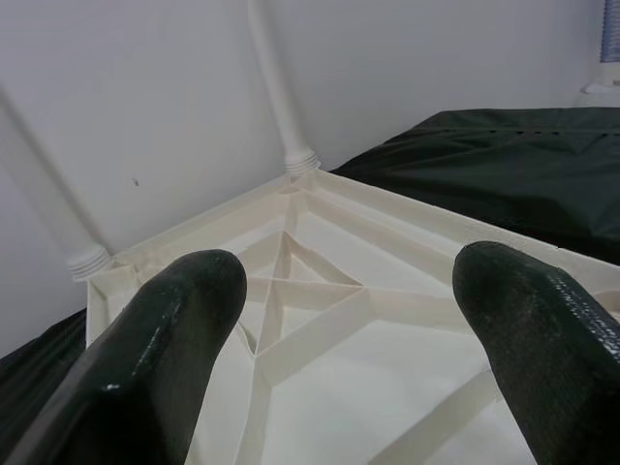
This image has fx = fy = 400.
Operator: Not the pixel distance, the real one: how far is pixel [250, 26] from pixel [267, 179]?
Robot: ~22.0 cm.
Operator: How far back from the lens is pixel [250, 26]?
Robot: ~54.1 cm.
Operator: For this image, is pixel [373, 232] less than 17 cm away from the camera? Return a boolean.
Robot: False
